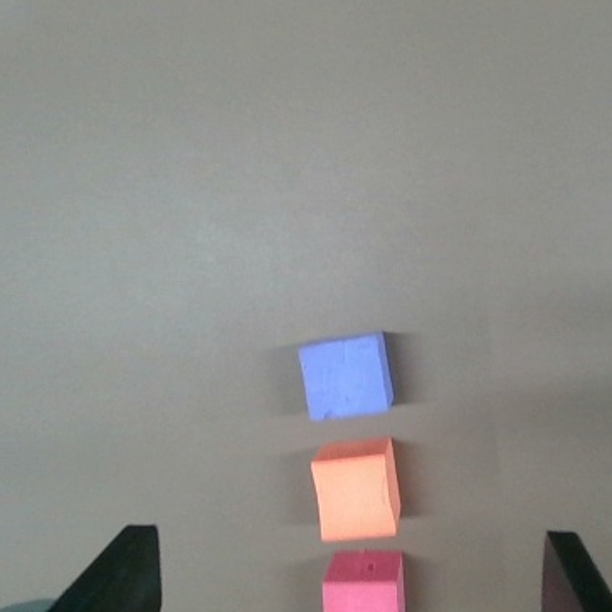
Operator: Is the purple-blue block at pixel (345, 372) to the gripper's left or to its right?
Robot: Left.
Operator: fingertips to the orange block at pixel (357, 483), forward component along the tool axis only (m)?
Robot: Approximately 0.334 meters.
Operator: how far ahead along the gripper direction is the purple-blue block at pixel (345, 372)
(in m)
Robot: Approximately 0.336 meters.
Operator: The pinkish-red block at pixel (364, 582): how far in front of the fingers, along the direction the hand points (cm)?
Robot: Approximately 33.5 centimeters.
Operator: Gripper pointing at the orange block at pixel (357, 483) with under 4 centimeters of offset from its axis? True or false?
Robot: False.
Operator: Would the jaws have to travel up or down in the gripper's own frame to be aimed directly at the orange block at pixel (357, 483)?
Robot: Down.
